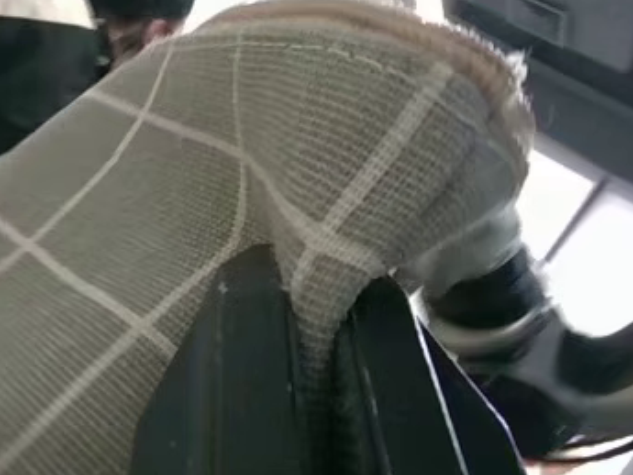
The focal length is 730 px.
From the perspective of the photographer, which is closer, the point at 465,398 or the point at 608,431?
the point at 465,398

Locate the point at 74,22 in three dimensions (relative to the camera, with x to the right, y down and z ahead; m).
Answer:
(-0.356, -0.315, 1.020)

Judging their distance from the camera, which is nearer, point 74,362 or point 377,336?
point 377,336

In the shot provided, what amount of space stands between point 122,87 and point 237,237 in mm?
69

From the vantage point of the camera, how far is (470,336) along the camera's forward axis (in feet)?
1.121

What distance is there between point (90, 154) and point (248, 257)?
0.068 meters

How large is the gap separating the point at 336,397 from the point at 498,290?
266 millimetres

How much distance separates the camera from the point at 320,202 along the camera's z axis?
0.292 ft

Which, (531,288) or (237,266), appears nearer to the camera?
(237,266)

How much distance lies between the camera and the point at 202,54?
0.453ft

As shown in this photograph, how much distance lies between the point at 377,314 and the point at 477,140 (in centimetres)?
2.9

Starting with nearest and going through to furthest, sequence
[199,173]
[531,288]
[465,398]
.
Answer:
[465,398] < [199,173] < [531,288]

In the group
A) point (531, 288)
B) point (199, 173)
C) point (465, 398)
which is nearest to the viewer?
point (465, 398)

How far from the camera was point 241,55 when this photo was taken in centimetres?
12.7

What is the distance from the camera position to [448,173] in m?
0.090

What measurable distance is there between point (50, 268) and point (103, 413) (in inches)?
1.50

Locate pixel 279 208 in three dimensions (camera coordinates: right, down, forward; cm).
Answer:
(-0.5, -0.4, 9.5)

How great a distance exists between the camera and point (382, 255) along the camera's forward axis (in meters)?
0.084

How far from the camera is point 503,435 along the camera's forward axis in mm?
70

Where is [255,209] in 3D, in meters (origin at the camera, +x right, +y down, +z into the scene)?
(-0.009, -0.004, 0.104)

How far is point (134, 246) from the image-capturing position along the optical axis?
11.5 centimetres

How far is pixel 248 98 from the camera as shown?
0.390 feet

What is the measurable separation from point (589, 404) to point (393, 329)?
0.318m
